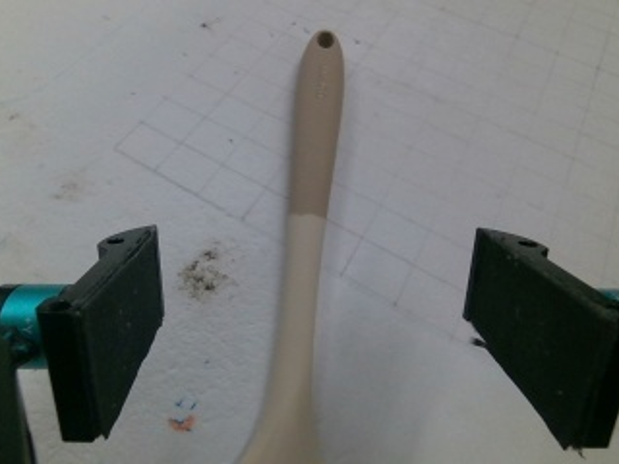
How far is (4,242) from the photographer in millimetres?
159

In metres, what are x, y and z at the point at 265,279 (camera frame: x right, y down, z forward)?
(-0.018, 0.019, 0.167)

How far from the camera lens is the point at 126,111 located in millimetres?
200

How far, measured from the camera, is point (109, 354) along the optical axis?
7.0 centimetres

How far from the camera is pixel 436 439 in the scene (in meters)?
0.147

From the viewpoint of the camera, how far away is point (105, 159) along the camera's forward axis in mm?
185

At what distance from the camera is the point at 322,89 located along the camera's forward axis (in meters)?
0.212

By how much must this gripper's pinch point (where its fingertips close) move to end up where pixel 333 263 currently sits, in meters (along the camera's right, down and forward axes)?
(0.010, 0.006, 0.061)

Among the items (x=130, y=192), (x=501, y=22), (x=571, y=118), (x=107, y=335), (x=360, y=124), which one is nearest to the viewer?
(x=107, y=335)

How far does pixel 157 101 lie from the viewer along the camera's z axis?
20.6 cm

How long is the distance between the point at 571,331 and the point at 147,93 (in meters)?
0.204

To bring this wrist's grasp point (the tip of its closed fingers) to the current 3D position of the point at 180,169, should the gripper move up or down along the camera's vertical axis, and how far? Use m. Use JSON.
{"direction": "up", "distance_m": 0.036}

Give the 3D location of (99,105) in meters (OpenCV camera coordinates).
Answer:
(-0.105, -0.063, 0.200)

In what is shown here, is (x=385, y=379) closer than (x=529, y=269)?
No

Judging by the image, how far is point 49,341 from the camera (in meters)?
0.061

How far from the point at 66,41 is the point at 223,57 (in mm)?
87

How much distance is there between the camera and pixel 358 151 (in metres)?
0.205

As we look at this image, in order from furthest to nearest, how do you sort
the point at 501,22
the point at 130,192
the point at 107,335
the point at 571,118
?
the point at 501,22 > the point at 571,118 > the point at 130,192 > the point at 107,335

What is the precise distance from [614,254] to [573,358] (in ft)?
0.496

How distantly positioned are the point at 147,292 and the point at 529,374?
0.262 ft

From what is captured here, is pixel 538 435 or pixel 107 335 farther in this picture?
pixel 538 435

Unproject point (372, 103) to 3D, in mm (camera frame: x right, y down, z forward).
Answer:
(32, -67, 223)

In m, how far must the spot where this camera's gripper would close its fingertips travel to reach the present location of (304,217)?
0.071

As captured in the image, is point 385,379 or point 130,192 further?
point 130,192

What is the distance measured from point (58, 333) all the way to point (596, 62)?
31.1cm

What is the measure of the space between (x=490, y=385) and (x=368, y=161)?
107 millimetres

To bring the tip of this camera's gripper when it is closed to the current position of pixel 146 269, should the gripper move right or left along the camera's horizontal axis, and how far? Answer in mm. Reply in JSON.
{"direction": "left", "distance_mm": 36}
